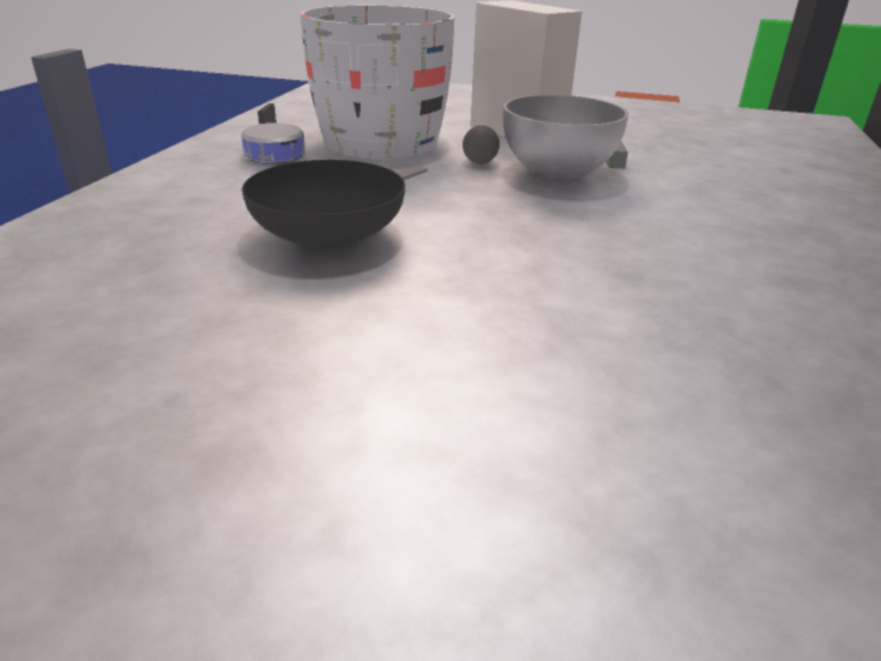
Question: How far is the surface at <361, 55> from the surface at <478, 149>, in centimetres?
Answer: 19 cm

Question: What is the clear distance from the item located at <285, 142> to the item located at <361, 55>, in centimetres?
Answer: 3 cm

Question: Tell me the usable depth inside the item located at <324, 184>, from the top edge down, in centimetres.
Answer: 5 cm

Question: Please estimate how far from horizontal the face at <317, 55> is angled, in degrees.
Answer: 87 degrees

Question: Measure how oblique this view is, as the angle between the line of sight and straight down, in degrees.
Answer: 58 degrees

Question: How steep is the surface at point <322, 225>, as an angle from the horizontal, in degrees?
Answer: 79 degrees

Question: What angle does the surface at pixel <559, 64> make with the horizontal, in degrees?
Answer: 90 degrees

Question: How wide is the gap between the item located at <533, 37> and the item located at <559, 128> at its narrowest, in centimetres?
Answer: 4 cm

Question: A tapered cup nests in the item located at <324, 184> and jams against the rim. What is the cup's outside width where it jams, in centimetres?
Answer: 16 cm

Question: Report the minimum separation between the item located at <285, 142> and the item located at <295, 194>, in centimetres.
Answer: 17 cm

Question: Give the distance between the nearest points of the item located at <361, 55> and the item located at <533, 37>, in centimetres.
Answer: 7 cm

